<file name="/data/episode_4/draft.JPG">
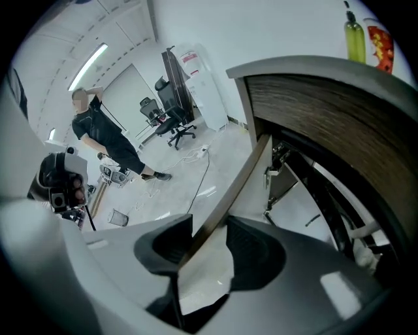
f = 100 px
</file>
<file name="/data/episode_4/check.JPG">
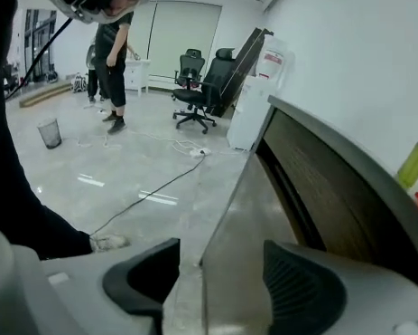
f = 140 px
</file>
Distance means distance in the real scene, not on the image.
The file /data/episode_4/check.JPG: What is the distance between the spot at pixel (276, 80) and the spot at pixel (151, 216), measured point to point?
165 cm

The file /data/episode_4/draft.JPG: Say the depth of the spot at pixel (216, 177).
97 cm

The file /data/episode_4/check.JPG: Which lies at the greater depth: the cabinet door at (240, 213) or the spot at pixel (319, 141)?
the cabinet door at (240, 213)

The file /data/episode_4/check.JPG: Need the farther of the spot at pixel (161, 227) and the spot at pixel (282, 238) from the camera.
the spot at pixel (161, 227)

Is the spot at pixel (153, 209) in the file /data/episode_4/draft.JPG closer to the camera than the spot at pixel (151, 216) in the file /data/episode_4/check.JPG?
no

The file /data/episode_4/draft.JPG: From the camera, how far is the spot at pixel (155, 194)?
118 cm

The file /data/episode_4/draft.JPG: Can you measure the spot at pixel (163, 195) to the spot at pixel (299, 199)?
126 cm

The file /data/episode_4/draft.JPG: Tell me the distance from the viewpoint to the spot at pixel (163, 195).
110 cm

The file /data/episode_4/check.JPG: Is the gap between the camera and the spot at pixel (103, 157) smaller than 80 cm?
no

